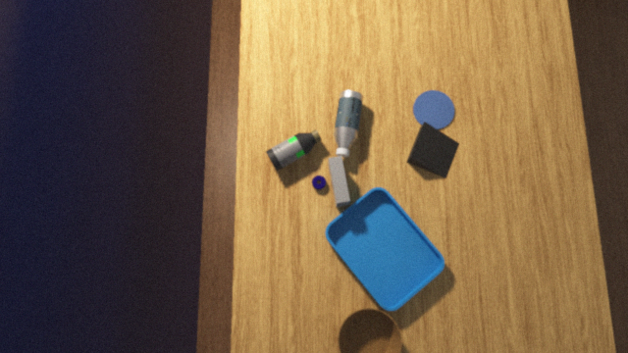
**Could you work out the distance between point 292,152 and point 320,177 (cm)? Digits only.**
8.8

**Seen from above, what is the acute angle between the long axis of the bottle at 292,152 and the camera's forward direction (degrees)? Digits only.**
65

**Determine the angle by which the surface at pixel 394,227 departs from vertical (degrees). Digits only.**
90

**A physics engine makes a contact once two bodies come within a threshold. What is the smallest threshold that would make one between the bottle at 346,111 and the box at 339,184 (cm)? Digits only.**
1.0

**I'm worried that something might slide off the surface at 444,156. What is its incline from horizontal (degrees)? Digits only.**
25

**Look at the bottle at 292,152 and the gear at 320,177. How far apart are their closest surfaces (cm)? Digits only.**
5.3

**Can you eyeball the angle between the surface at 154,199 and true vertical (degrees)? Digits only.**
0

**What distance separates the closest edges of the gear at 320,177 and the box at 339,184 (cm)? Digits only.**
1.2

